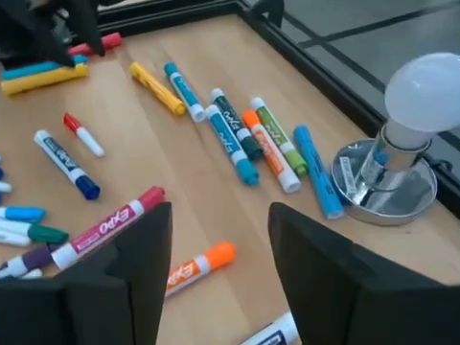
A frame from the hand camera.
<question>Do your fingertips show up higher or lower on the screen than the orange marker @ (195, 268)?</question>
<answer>The fingertips are higher in the image.</answer>
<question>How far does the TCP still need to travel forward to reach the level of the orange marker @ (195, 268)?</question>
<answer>Close to 128 mm.</answer>
